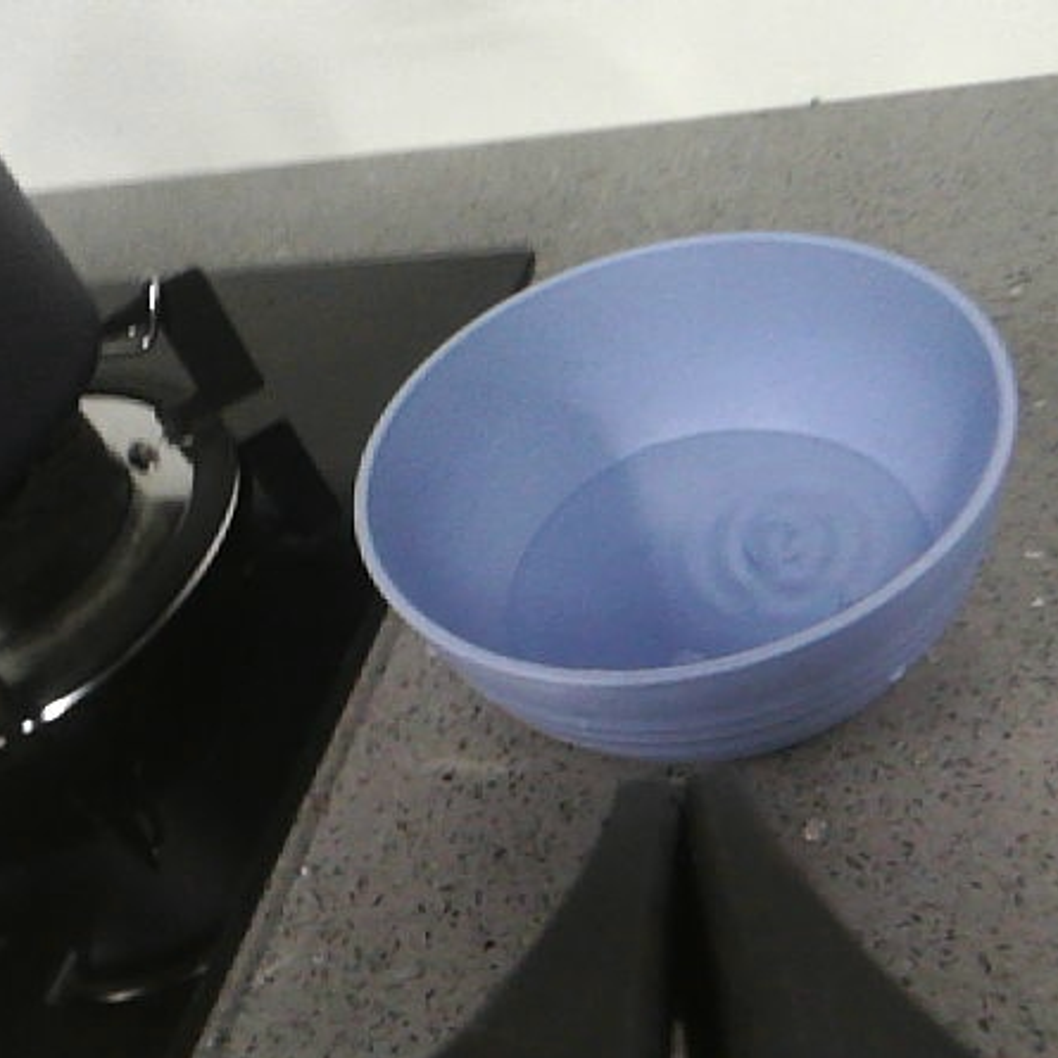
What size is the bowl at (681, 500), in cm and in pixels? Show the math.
Real span ≈ 13.8 cm
Opposite edges: (357, 496), (997, 496)
Span in pixels = 997 - 357 = 640 px
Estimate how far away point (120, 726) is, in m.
0.325
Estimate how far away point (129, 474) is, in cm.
38.7
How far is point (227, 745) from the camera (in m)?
0.313
